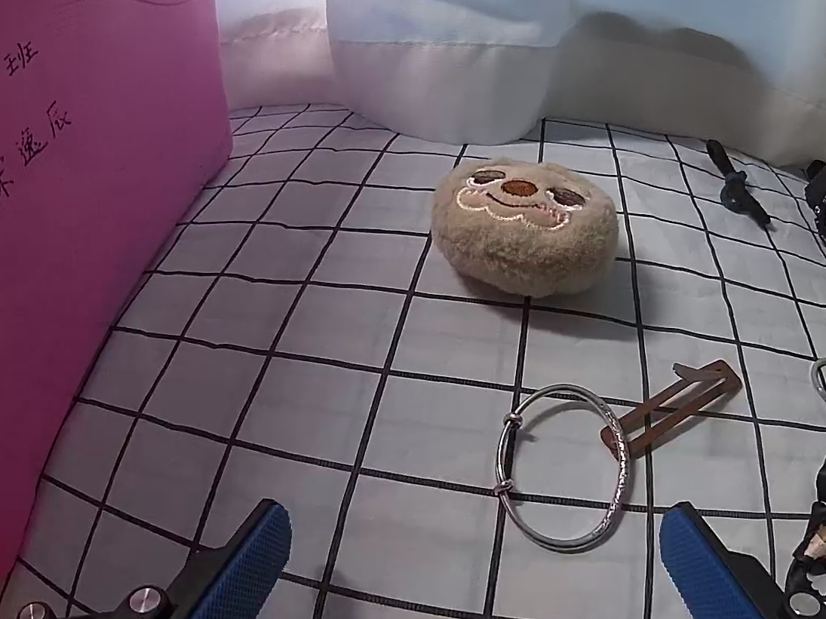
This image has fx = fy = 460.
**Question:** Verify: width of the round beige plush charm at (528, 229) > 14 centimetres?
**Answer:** No.

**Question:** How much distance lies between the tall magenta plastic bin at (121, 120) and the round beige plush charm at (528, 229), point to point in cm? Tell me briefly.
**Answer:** Approximately 18.6 centimetres.

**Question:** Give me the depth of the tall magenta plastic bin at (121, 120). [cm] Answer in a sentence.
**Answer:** The tall magenta plastic bin at (121, 120) sits about 13.5 centimetres away.

